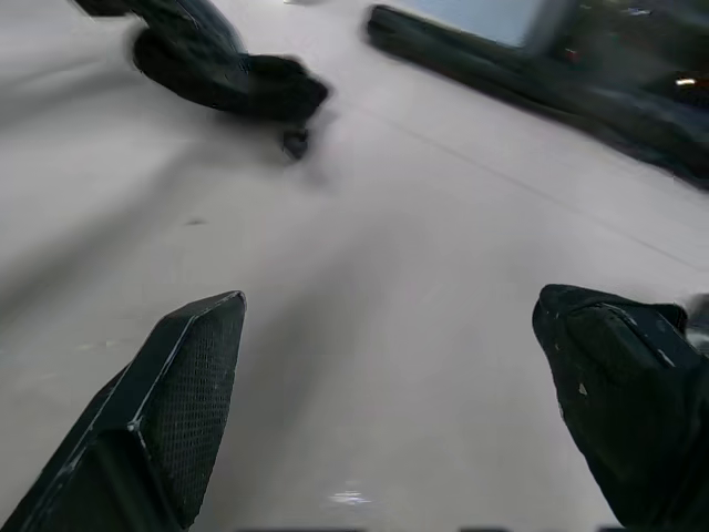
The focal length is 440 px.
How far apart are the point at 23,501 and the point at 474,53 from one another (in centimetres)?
52.2

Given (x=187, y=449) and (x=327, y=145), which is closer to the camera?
(x=187, y=449)

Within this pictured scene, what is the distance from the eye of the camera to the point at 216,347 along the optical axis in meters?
0.083

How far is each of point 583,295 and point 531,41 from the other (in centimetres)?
94.3

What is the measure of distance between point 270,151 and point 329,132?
0.058 m

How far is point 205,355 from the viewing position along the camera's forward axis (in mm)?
78

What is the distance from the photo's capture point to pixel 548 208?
33.4 cm

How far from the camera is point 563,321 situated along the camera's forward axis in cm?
8.5

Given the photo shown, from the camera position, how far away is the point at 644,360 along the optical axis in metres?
0.064

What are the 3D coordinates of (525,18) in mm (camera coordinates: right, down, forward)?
(344, -486, 846)

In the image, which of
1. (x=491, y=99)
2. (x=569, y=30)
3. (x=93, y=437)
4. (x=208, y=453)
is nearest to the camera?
(x=93, y=437)

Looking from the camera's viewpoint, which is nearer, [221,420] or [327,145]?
[221,420]

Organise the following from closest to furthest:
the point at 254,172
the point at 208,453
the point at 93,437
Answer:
1. the point at 93,437
2. the point at 208,453
3. the point at 254,172

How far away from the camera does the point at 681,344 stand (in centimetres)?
6.5

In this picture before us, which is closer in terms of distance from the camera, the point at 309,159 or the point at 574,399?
the point at 574,399

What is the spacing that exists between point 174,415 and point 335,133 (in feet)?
0.952

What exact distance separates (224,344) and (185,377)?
0.062ft

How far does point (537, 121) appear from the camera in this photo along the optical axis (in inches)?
17.86

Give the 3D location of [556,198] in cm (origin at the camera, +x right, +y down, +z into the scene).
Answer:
(16.6, -5.4, 34.9)

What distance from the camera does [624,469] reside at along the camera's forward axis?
0.068m

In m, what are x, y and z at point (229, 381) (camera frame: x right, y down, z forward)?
(-0.025, 0.024, 0.091)

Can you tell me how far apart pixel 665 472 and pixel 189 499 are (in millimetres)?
70

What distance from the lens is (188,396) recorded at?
7.0 centimetres
